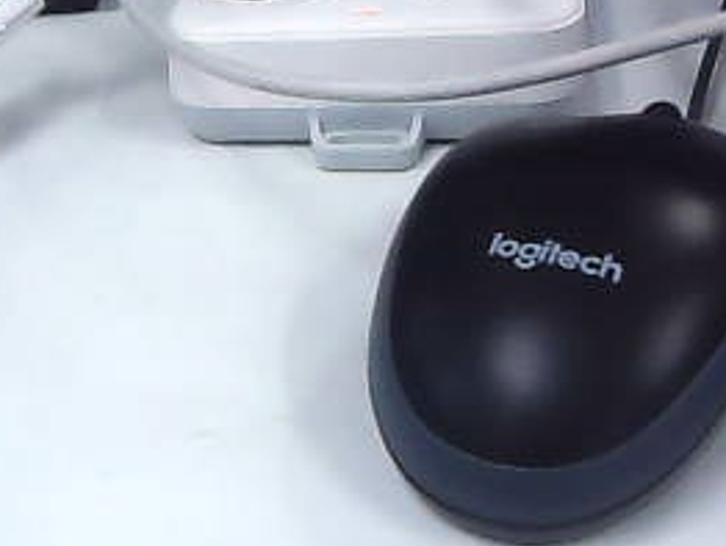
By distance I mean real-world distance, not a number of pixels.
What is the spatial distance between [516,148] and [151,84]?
129 millimetres

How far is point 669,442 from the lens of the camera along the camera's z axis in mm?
191

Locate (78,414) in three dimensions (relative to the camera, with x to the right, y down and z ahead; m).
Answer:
(-0.050, 0.025, 0.217)

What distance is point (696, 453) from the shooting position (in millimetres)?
198

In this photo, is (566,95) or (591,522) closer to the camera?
(591,522)

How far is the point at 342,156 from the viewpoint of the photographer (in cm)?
28.6

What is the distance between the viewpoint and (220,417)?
21.7cm

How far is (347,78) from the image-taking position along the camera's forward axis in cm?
28.4

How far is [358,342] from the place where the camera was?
0.234 meters

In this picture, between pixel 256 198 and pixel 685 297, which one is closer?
pixel 685 297

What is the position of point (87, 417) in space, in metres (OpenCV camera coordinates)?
(-0.048, 0.025, 0.217)

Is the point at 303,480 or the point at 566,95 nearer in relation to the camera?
the point at 303,480

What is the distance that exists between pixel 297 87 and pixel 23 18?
0.225ft

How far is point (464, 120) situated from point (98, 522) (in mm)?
134

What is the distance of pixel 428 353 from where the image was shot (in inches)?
7.69

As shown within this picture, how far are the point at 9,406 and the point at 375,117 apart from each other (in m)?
0.111

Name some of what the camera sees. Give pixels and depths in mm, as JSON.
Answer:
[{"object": "black mouse", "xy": [586, 325], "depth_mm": 192}]

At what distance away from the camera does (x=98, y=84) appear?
0.319 m
